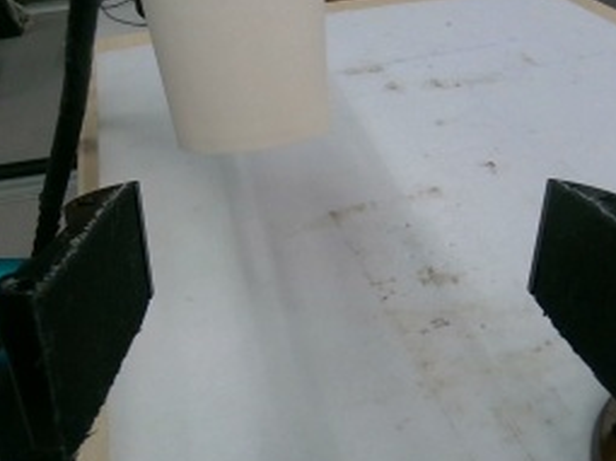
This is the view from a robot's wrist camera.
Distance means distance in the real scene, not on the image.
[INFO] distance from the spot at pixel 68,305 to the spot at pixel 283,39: 110 millimetres
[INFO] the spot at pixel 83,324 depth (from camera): 81 millimetres
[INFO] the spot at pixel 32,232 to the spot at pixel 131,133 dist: 1157 millimetres
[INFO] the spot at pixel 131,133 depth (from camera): 407 millimetres
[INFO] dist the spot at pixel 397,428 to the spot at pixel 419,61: 361 millimetres
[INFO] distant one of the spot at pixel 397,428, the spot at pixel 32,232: The spot at pixel 32,232
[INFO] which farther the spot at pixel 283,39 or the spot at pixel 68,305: The spot at pixel 283,39
